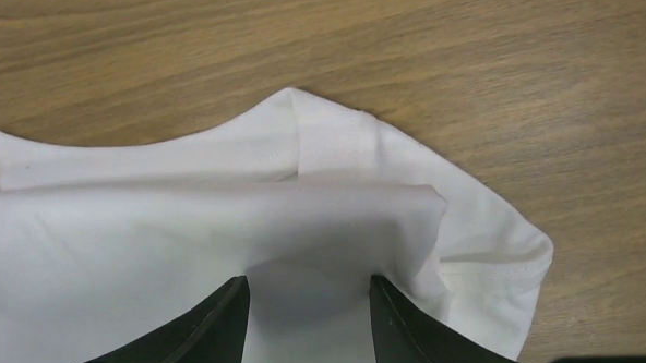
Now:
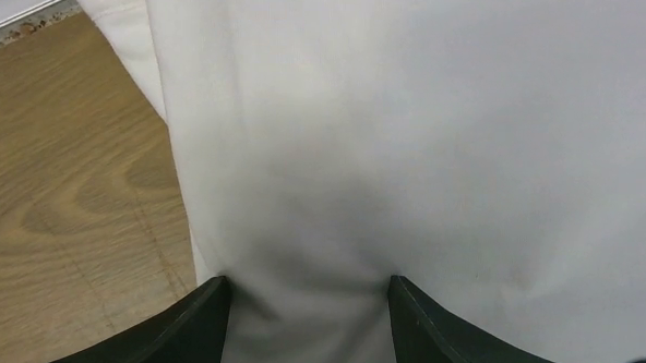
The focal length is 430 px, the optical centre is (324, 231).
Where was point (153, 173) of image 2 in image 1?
out of view
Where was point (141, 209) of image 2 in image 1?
out of view
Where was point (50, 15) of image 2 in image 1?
out of view
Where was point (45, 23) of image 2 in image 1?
out of view
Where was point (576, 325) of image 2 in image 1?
out of view
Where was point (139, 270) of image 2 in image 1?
out of view
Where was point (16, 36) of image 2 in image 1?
out of view
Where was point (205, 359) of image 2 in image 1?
on the gripper
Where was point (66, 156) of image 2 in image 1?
out of view
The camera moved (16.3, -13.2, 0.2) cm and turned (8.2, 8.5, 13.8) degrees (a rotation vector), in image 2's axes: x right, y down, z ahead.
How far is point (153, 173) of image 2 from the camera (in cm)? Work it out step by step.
In image 1: out of view, so can't triangulate
Estimated depth ~ 15.2 cm
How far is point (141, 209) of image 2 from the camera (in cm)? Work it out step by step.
In image 1: out of view, so can't triangulate
Estimated depth ~ 15.3 cm
